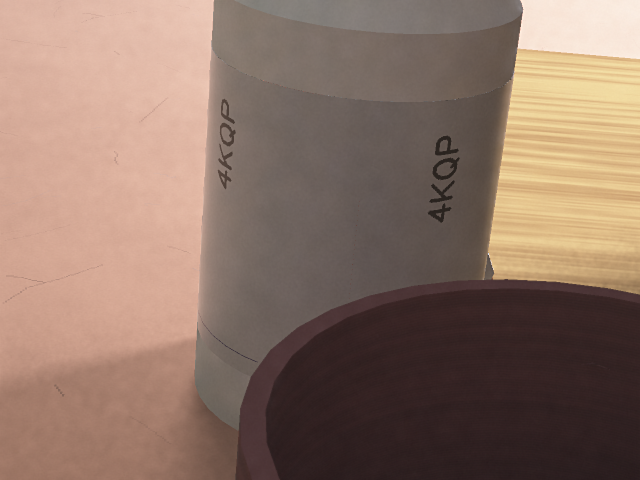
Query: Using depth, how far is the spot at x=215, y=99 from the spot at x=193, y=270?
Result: Around 99 millimeters, point to point.
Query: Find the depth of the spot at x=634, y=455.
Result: It's about 204 millimeters away.
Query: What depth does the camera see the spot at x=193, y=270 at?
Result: Somewhere near 375 millimeters.
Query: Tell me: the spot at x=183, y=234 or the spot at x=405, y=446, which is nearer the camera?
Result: The spot at x=405, y=446 is closer to the camera.
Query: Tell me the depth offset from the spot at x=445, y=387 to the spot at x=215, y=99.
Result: 84 millimeters more distance.
